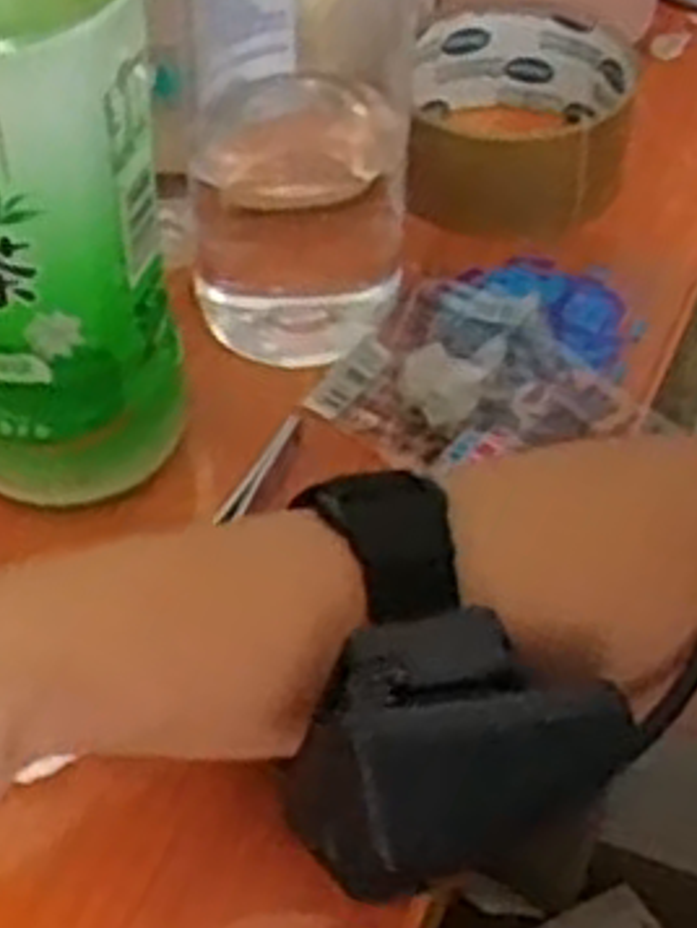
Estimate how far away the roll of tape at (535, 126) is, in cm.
54.0
